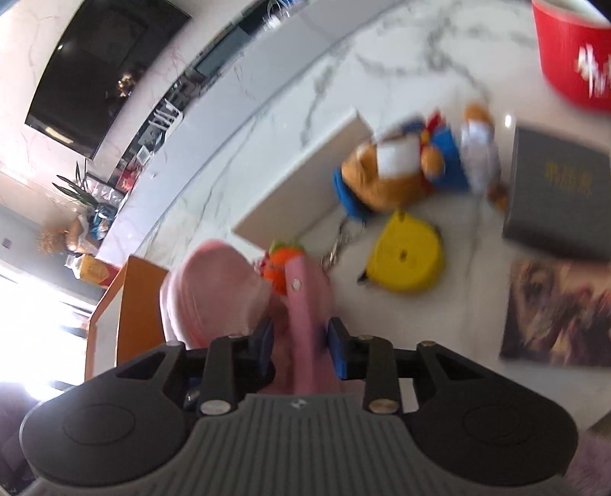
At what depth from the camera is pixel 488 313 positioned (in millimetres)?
157

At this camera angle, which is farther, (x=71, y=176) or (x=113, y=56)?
(x=113, y=56)

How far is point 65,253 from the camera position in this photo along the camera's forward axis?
6.612ft

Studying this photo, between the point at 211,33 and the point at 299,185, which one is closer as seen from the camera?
the point at 299,185

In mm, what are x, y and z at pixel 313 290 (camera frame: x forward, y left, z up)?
(144, -6, -17)

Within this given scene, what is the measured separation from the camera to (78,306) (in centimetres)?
223.0

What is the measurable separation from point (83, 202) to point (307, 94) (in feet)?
7.491

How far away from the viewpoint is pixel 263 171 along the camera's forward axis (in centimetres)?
39.6

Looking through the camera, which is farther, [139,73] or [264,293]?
[139,73]

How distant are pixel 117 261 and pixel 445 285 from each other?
9.026 ft

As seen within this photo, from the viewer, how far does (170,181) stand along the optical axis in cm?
181.5

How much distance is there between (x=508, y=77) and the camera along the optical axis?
18.8 cm

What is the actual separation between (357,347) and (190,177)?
6.564 feet

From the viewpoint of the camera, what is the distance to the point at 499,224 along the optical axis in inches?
6.65

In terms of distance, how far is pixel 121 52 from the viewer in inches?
103.13

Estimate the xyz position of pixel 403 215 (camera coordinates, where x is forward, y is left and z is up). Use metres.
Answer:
(0.203, -0.076, 0.031)

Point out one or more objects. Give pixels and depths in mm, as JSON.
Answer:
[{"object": "flat pink case", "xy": [301, 305], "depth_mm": 136}]

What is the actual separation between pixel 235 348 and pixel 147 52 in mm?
4527
